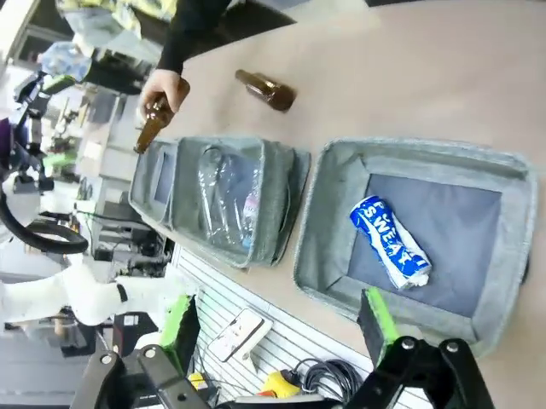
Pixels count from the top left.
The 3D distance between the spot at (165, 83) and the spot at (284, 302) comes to four hundred sixty-two millimetres.
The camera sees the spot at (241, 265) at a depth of five hundred four millimetres.
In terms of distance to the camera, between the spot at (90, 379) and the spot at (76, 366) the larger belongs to the spot at (76, 366).
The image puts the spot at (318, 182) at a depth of four hundred nineteen millimetres.
